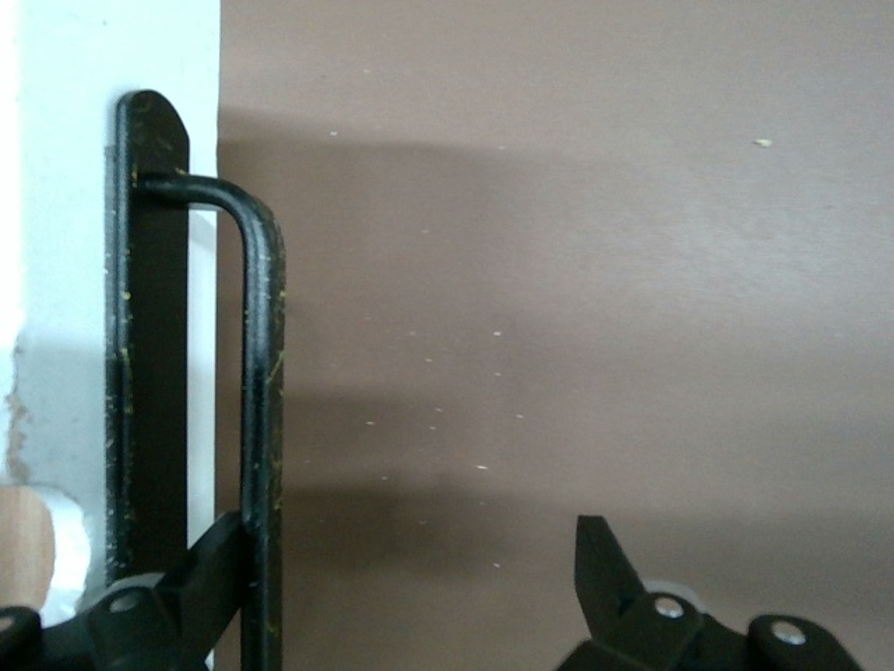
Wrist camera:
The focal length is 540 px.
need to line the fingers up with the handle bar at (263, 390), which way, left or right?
Confirmed: left.
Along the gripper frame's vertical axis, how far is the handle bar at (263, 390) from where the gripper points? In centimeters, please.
It's 5.3 cm up.
